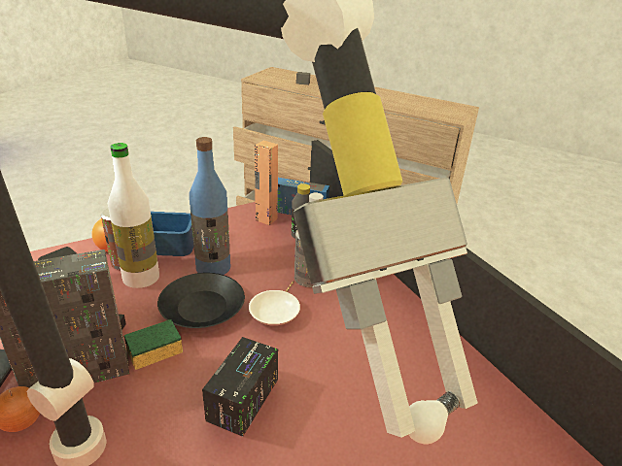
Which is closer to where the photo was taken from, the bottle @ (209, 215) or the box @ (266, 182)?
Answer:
The bottle.
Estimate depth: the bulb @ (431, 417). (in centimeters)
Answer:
Approx. 36.2 cm.
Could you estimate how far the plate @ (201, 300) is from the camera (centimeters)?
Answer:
Approx. 103.3 cm.
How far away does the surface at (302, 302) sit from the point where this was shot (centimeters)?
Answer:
Approx. 104.8 cm.
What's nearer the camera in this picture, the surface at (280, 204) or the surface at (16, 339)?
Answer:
The surface at (16, 339).
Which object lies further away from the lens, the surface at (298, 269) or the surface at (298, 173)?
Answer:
The surface at (298, 173).
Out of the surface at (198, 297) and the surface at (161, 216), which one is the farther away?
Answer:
The surface at (161, 216).
